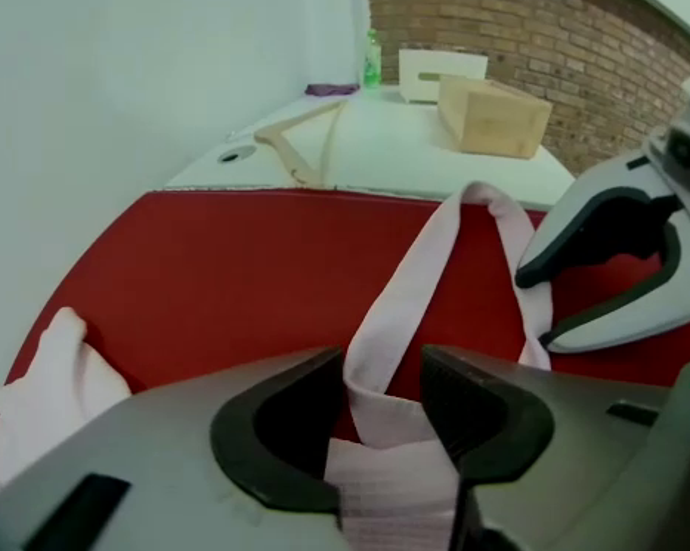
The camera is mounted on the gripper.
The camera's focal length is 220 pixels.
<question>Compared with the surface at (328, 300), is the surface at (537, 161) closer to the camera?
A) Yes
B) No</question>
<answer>B)</answer>
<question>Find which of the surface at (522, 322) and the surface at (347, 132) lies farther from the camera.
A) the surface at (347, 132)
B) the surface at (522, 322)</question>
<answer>A)</answer>
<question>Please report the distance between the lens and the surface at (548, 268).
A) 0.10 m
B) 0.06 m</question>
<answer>A)</answer>
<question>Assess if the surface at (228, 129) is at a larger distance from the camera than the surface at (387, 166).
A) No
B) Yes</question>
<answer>B)</answer>
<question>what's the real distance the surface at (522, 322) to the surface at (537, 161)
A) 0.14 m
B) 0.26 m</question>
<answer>B)</answer>
